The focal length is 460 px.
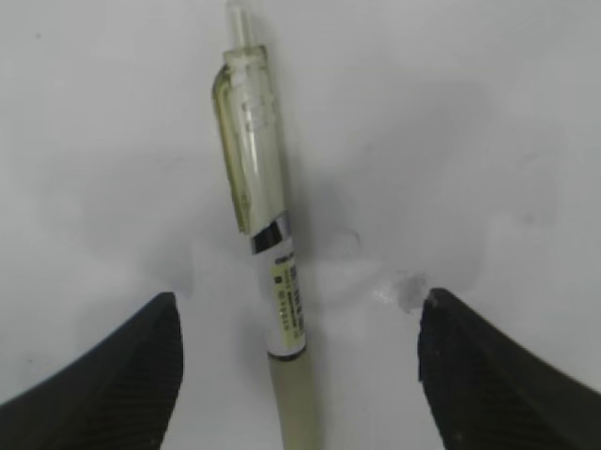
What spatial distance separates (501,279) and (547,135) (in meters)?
0.041

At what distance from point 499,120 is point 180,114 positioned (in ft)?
0.278

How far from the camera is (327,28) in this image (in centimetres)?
11.8

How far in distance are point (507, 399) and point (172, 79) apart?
0.107 metres

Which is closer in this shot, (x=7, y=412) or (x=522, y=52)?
(x=7, y=412)

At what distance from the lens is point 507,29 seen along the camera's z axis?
0.376ft

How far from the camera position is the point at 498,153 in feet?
0.401

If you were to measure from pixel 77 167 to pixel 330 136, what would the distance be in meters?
0.073

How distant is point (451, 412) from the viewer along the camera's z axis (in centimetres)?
9.9

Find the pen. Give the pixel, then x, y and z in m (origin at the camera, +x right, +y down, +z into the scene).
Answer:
[265, 254], at (-0.010, 0.013, 0.125)

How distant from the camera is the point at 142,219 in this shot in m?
0.136

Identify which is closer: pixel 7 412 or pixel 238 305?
pixel 7 412

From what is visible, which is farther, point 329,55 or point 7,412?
point 329,55

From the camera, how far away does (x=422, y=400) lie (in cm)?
14.4

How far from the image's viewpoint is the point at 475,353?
87 mm

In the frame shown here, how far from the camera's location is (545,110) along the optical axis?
0.119 metres

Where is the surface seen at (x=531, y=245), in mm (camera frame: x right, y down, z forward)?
(63, 11, 128)

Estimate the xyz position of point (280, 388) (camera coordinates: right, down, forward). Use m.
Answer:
(-0.006, 0.053, 0.135)
